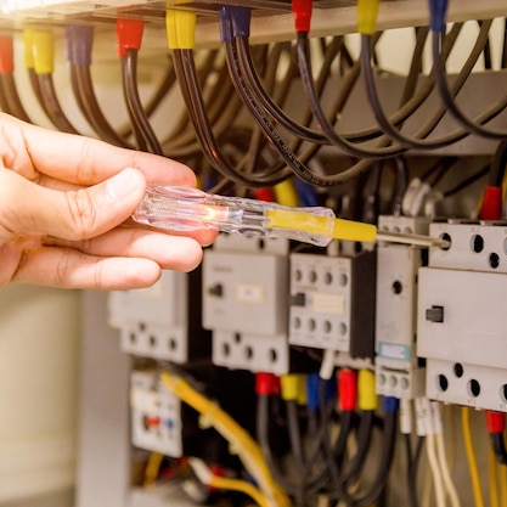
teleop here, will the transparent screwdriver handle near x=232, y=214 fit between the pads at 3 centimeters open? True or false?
true
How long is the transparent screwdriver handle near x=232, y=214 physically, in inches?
4 inches
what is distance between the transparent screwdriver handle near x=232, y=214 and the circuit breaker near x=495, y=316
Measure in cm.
13 centimeters
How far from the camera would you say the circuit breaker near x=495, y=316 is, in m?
0.68 meters
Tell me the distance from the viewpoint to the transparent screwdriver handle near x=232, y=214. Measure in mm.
646 millimeters
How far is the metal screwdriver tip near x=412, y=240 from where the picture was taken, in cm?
70 centimeters
